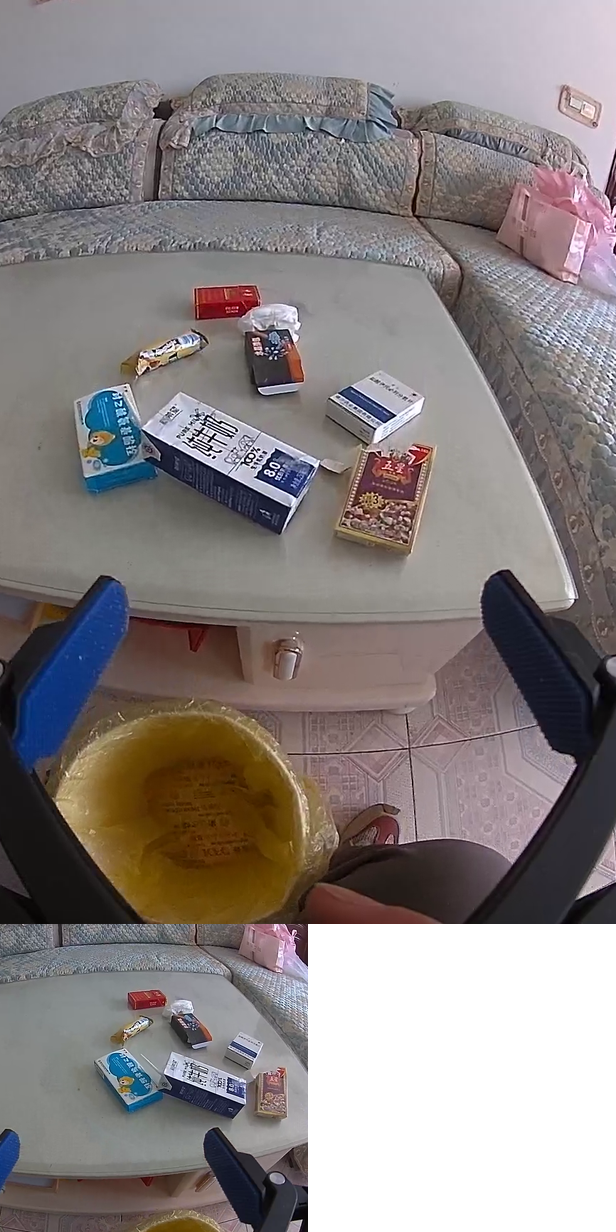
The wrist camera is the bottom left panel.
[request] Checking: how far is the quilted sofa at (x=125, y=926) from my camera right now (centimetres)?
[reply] I'd estimate 123.2 centimetres.
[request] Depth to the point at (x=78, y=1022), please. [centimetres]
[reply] The camera is 48.4 centimetres from the point at (x=78, y=1022).
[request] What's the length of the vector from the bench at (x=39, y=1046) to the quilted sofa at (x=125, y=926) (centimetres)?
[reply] About 121.8 centimetres, straight-line.
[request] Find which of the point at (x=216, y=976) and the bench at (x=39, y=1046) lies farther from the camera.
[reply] The point at (x=216, y=976) lies farther out.
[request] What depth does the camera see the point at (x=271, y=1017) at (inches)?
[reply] Depth: 31.9 inches.
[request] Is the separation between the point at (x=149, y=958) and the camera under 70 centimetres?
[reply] Nope
